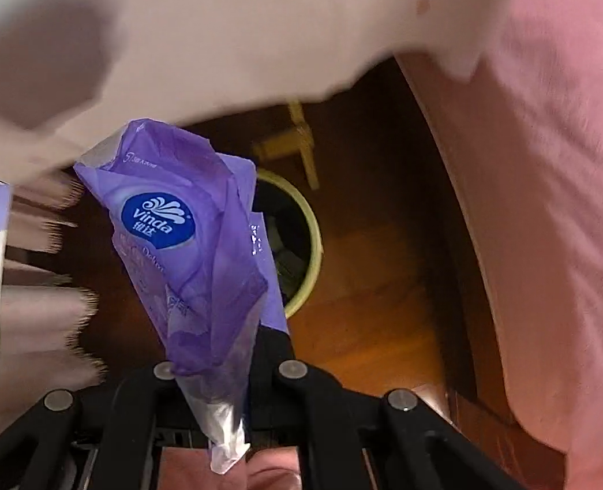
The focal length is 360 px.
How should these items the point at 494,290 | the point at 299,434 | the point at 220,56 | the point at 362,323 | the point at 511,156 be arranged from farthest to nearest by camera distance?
1. the point at 362,323
2. the point at 494,290
3. the point at 511,156
4. the point at 220,56
5. the point at 299,434

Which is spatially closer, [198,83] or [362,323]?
[198,83]

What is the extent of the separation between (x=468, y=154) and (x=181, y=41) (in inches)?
13.32

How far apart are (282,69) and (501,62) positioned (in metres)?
0.225

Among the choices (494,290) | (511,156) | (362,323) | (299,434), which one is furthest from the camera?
(362,323)

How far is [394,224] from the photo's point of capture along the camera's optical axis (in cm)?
69.4

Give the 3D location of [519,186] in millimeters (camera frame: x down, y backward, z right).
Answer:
(-49, -299, 218)

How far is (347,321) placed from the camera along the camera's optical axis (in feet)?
2.236

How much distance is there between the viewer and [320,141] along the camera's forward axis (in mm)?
719

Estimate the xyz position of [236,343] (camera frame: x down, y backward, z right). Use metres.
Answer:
(0.022, -0.075, -0.014)

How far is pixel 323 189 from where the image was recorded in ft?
2.328

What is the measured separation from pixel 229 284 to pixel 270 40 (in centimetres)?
16.5

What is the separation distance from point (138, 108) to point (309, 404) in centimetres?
21.0

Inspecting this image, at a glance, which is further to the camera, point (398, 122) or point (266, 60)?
point (398, 122)

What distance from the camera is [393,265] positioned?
0.687m

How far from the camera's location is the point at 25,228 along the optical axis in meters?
0.559

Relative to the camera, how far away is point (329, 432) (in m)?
0.062

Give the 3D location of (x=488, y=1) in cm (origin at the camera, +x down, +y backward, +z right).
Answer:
(-16.5, -18.4, 14.6)

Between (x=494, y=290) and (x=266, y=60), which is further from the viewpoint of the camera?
(x=494, y=290)

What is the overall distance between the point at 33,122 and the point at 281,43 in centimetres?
17.0

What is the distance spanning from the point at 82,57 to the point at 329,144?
0.611m

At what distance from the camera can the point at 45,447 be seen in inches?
1.75

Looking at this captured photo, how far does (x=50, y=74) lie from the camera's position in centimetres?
14.3
